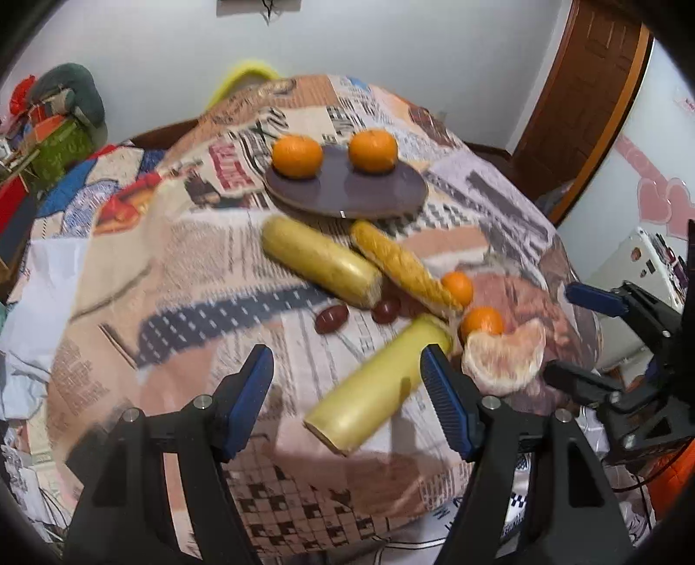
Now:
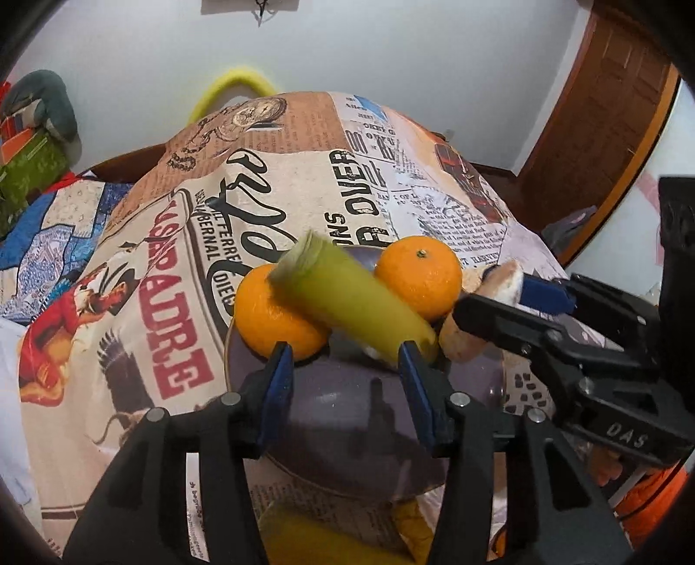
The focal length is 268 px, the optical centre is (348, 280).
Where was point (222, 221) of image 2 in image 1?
[259, 137]
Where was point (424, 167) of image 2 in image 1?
[397, 119]
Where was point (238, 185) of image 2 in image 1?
[268, 122]
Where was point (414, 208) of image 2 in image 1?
hidden
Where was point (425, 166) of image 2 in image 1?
[398, 119]
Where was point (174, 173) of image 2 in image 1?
[217, 126]
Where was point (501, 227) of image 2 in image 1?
[450, 149]
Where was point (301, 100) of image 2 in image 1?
[306, 80]
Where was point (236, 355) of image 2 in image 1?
[270, 174]
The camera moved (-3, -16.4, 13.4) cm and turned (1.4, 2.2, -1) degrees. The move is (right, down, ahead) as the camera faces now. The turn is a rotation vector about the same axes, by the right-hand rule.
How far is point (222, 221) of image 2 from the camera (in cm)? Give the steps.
In image 1: (259, 137)
Lens distortion: too large to triangulate
Estimated depth ≈ 22.9 cm
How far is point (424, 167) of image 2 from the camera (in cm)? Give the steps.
In image 1: (397, 119)
Lens distortion: too large to triangulate
Estimated depth ≈ 40.5 cm
